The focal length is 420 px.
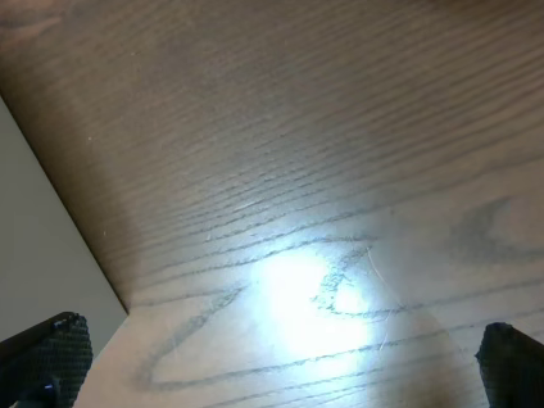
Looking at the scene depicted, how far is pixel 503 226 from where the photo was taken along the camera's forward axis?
0.23 meters

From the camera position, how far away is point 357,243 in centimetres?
24.4

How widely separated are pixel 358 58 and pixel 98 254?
196mm

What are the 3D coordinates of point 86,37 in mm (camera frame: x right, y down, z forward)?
(-100, -90, 225)

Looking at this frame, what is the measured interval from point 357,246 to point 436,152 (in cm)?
7.0

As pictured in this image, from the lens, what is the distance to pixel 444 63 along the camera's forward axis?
0.21 m

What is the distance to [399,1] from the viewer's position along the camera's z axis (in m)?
0.20

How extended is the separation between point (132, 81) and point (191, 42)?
4.0 centimetres

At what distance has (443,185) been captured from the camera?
22.7cm

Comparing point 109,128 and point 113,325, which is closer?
point 109,128

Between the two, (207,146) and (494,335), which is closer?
(494,335)

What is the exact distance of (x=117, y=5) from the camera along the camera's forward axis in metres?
0.22

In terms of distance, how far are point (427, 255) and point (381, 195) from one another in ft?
0.15

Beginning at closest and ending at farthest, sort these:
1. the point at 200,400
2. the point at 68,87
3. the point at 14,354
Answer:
the point at 14,354 < the point at 68,87 < the point at 200,400

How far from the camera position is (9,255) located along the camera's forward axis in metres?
0.20

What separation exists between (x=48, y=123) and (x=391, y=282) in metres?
0.22

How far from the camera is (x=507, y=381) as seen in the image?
0.08 meters

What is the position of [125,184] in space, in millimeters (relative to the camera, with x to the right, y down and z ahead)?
(-87, -12, 249)

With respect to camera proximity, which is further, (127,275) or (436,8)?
(127,275)

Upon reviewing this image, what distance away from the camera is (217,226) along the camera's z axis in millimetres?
251

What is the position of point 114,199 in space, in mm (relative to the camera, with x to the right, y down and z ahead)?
(-95, -3, 253)

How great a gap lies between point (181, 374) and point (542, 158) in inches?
10.23

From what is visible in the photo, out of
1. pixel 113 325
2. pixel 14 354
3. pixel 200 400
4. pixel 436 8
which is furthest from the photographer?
pixel 200 400
